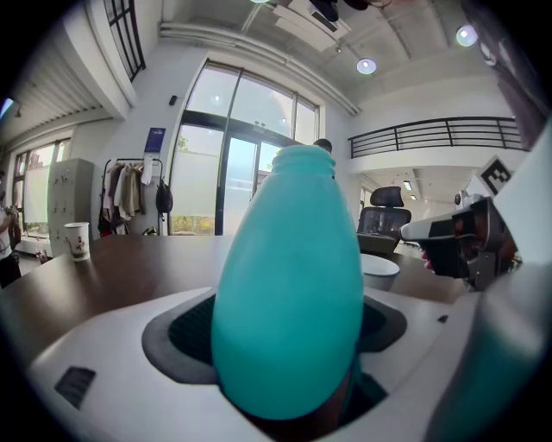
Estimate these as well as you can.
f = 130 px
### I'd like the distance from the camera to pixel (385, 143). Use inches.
108.5 in.

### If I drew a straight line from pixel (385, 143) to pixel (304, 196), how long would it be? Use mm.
Best guess: 4621 mm.

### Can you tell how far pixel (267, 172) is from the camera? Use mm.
I'd say 2923 mm.

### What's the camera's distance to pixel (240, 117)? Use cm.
About 228.0 cm.

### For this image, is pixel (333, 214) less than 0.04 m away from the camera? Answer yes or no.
no

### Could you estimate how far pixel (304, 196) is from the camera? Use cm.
It's roughly 7.0 cm from the lens.

